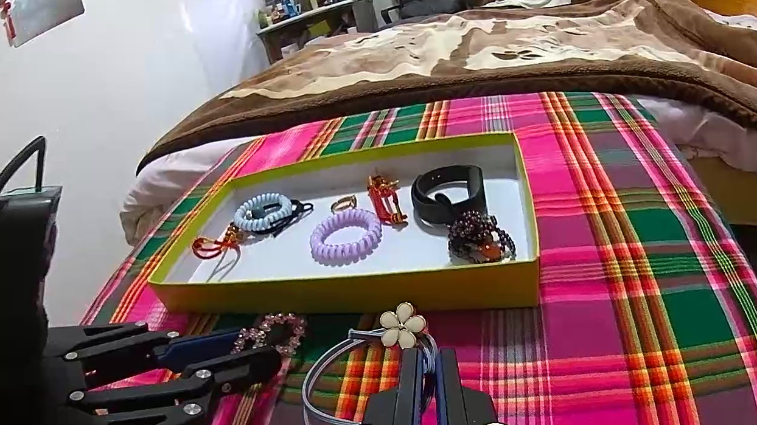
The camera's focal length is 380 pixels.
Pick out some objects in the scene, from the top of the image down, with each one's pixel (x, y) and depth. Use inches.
red hair clip: [381, 190]; 11.8 in
black smart band: [437, 210]; 9.7 in
light blue spiral hair tie: [245, 219]; 12.0 in
purple spiral hair tie: [323, 253]; 9.9 in
yellow cardboard box: [412, 264]; 9.3 in

